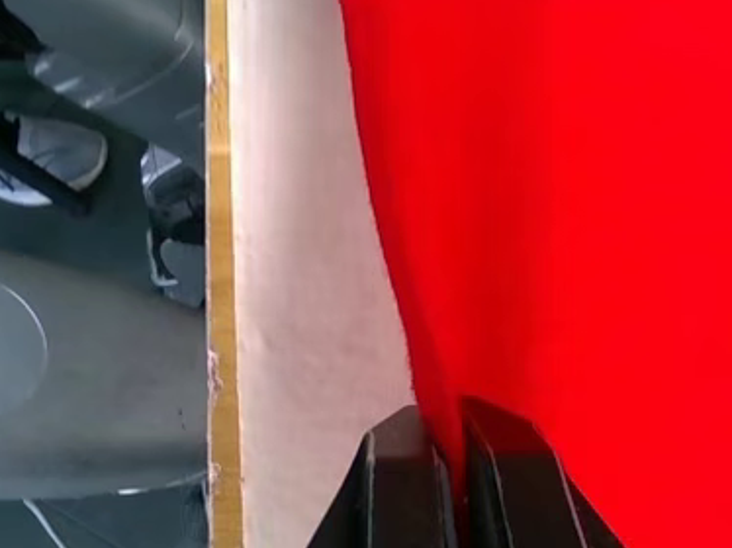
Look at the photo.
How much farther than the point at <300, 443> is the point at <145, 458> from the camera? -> approximately 193 mm
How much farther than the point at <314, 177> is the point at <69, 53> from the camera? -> approximately 291 mm
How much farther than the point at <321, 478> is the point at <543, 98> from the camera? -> approximately 25 mm
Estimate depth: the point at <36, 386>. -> approximately 270 mm
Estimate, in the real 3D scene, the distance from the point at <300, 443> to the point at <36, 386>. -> approximately 182 mm
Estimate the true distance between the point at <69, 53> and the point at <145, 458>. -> approximately 236 mm
